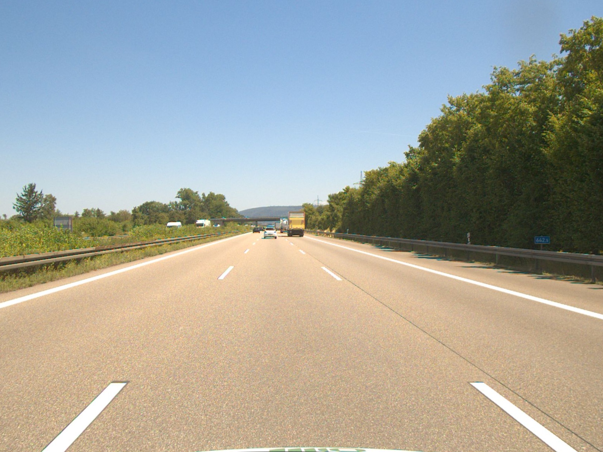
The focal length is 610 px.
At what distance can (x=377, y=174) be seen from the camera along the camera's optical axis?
2906 inches

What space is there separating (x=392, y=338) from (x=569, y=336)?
8.50 feet

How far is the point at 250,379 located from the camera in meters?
6.11

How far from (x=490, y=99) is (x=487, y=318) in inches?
957

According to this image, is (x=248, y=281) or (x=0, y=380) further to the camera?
(x=248, y=281)

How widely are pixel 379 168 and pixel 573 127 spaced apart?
4844 cm

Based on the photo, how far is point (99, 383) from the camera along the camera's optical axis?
5.94 meters

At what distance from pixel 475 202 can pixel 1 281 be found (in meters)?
29.3

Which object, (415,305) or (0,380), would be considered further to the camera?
(415,305)

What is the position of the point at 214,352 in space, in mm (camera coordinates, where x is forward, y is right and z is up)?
(7415, -1063, -1472)

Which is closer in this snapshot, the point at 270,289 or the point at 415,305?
the point at 415,305

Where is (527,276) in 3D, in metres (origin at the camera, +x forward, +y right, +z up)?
(19.63, 7.22, -1.54)

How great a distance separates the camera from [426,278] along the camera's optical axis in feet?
60.6

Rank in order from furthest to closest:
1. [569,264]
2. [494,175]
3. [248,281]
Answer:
[494,175]
[569,264]
[248,281]

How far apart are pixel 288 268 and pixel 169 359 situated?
15.9m

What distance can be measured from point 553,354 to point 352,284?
8.87 m

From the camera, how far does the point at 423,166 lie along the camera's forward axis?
48879 mm

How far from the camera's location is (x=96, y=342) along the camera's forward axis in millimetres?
7953

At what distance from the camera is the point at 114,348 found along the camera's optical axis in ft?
24.9

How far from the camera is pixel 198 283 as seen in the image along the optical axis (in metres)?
16.4

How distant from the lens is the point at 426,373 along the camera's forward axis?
6466 millimetres

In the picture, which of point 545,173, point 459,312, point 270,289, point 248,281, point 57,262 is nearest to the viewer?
point 459,312

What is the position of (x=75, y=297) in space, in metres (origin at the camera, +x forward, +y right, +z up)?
(13.10, -4.91, -1.47)
